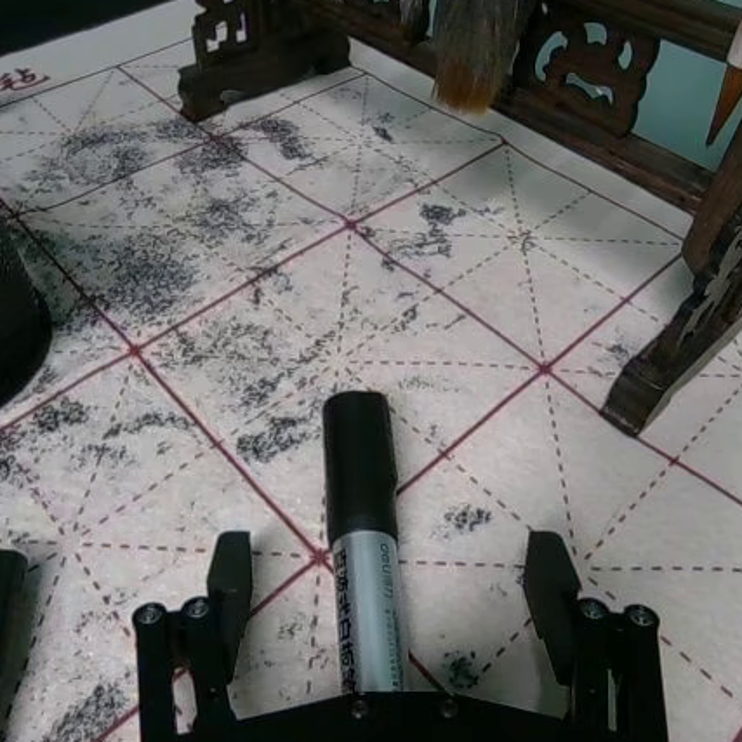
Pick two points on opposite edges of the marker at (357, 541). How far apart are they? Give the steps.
Real size ~ 1.7 cm
Opposite edges: (330, 543), (396, 540)
Size in pixels = sqrt((396 - 330)**2 + (543 - 540)**2) = 66 px
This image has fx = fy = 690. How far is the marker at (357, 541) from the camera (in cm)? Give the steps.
Distance = focal length * real size / size in pixels = 690 * 1.7 / 66 = 17.8 cm
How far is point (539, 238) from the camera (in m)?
0.280
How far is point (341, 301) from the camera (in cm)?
25.4
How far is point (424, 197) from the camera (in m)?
0.299
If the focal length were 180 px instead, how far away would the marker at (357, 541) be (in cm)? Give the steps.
Distance = focal length * real size / size in pixels = 180 * 1.7 / 66 = 4.6 cm
